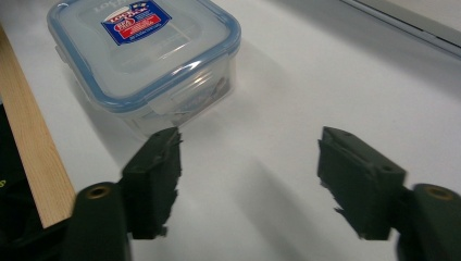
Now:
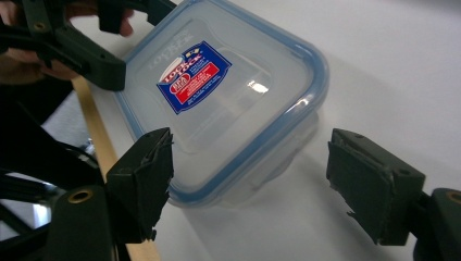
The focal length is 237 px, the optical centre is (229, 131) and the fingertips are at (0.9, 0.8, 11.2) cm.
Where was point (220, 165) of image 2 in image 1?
[150, 82]
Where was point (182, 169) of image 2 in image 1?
[113, 82]
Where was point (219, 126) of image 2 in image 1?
[153, 57]
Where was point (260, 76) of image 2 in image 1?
[191, 29]
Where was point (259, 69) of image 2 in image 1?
[191, 24]
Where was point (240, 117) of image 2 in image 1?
[172, 53]
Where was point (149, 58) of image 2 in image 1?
[96, 2]
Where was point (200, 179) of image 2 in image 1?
[130, 92]
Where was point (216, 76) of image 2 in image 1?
[158, 24]
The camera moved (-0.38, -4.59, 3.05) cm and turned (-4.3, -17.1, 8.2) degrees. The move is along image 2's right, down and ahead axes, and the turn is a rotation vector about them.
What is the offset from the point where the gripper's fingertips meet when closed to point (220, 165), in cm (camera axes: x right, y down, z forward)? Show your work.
Match in image 1: (150, 82)
Lens distortion: small
Corrected for the turn = (150, 82) rotated by (4.3, 17.1, -8.2) degrees = (216, 73)
Disparity in y = 73 − 165 = -92 px
Pixels from centre = 73 − 131 = -58 px
Depth = (focal length × move down − pixels from centre × move ahead) ÷ disparity = (237 × (-4.59) − (-58) × 3.05) ÷ (-92) = (-1087.83 − (-176.9)) ÷ (-92) = -910.93 ÷ (-92) = 9.9 cm
Right of the camera = (x − centre x) × depth ÷ focal length = (220 − 229) × 9.9 ÷ 237 = -0.4 cm
Down from the camera = (y − centre y) × depth ÷ focal length = (165 − 131) × 9.9 ÷ 237 = 1.4 cm
From the fingertips = (right, down, depth) − fingertips = (-0.4, 1.4, 9.9) − (0.9, 0.8, 11.2) = (-1.3, 0.6, -1.3) cm
Between the fingers? yes
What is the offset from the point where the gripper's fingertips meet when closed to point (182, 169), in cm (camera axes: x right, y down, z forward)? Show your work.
Match in image 1: (113, 82)
Lens distortion: small
Corrected for the turn = (113, 82) rotated by (4.3, 17.1, -8.2) degrees = (184, 80)
Disparity in y = 80 − 169 = -89 px
Pixels from centre = 80 − 131 = -51 px
Depth = (focal length × move down − pixels from centre × move ahead) ÷ disparity = (237 × (-4.59) − (-51) × 3.05) ÷ (-89) = (-1087.83 − (-155.55)) ÷ (-89) = -932.28 ÷ (-89) = 10.5 cm
Right of the camera = (x − centre x) × depth ÷ focal length = (182 − 229) × 10.5 ÷ 237 = -2.1 cm
Down from the camera = (y − centre y) × depth ÷ focal length = (169 − 131) × 10.5 ÷ 237 = 1.7 cm
From the fingertips = (right, down, depth) − fingertips = (-2.1, 1.7, 10.5) − (0.9, 0.8, 11.2) = (-3.0, 0.9, -0.7) cm
Between the fingers? maybe
